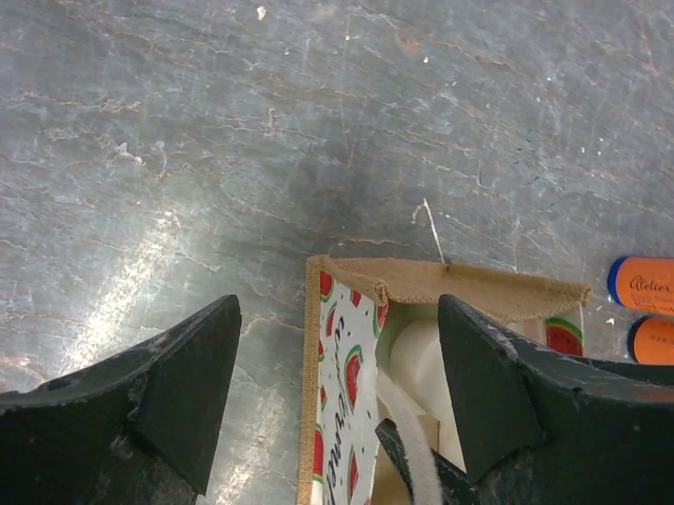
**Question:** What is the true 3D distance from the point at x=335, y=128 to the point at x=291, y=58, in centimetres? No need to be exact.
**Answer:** 6 cm

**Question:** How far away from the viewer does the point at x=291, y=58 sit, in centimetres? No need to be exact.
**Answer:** 33 cm

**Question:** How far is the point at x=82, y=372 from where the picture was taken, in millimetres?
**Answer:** 83 mm

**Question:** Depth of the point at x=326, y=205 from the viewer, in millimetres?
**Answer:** 340 mm

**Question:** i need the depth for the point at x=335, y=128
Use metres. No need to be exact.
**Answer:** 0.34 m

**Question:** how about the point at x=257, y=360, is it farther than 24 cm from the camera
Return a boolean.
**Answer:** true

